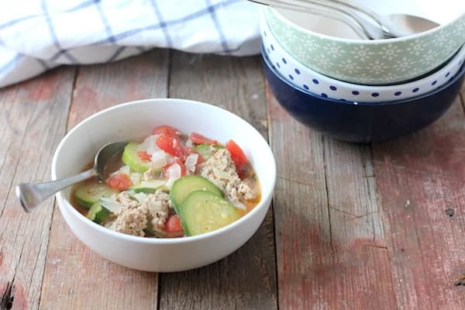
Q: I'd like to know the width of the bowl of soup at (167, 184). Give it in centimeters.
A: 16 cm
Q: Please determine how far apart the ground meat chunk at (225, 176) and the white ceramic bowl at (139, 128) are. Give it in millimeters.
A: 89 mm
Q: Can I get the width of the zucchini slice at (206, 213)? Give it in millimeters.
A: 39 mm
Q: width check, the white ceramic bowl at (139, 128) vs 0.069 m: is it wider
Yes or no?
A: Yes
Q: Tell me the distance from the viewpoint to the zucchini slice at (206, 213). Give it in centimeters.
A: 76 cm
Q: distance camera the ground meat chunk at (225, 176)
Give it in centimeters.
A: 80 cm
